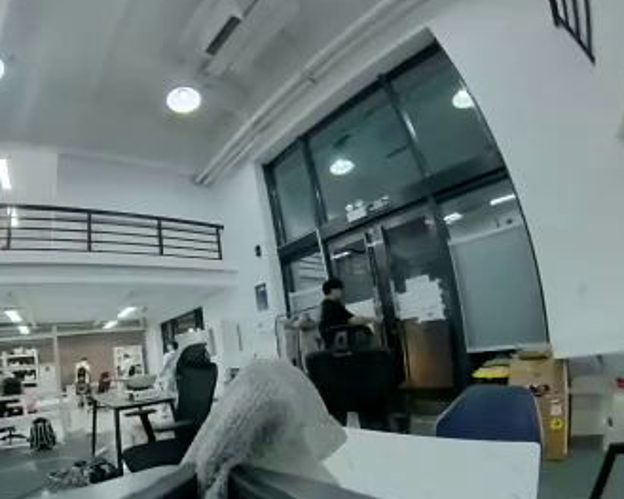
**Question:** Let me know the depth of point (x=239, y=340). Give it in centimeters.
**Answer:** Approximately 495.9 cm.

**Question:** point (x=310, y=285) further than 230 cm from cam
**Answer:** yes

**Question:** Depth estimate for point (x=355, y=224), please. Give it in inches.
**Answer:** Estimated at 162.8 in.

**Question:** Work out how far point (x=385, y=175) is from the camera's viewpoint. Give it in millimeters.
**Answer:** Maybe 4098 mm.

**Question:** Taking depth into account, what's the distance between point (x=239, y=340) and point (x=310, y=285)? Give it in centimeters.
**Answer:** That's roughly 169.8 cm.

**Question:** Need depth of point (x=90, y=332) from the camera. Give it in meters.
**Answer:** I'd say 4.652 m.

